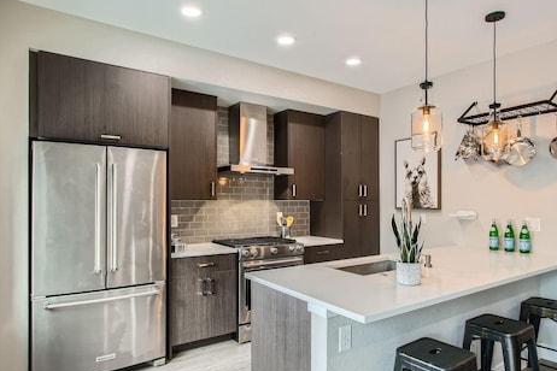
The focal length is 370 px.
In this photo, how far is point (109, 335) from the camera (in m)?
2.85

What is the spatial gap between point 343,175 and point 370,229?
82 cm

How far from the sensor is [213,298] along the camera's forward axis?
11.3ft

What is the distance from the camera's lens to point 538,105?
310 cm

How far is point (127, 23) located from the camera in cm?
294

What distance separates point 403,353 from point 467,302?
0.85 metres

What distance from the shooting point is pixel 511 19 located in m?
2.78

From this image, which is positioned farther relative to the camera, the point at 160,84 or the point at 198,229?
the point at 198,229

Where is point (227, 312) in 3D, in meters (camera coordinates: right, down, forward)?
(-0.48, 1.20, 3.52)

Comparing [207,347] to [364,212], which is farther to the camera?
[364,212]

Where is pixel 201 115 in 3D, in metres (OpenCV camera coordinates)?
(-0.75, -0.69, 3.69)

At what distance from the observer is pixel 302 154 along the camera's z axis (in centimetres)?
445

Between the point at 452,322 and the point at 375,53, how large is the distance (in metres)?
2.39

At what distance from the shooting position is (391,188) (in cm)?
464

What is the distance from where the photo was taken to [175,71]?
3.29 meters

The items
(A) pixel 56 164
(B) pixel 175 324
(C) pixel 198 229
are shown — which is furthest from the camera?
(C) pixel 198 229

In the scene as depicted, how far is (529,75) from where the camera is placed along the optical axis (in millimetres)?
3279

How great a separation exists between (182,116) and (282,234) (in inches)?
69.9

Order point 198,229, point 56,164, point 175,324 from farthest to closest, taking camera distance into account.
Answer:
point 198,229 → point 175,324 → point 56,164

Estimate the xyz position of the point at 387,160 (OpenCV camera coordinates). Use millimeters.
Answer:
(1382, -310, 4688)

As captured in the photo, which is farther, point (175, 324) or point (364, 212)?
point (364, 212)

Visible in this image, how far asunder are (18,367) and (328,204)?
3279mm

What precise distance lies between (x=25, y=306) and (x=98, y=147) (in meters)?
1.21
